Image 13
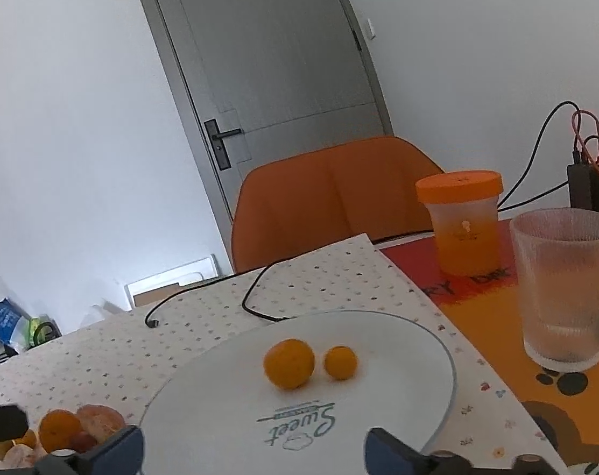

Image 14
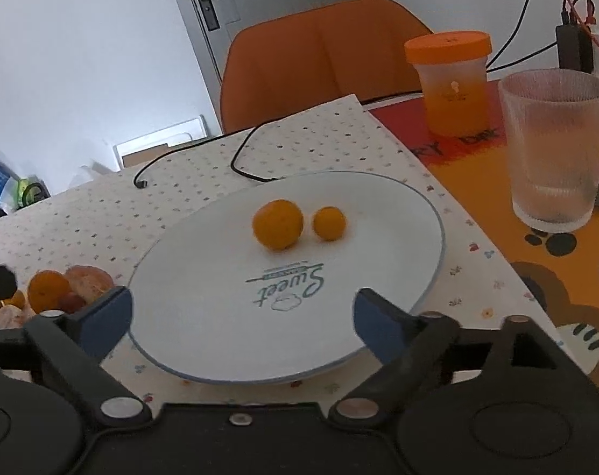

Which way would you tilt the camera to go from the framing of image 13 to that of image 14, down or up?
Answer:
down
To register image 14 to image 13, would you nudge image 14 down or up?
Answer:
down
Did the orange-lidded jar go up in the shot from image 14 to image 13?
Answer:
no
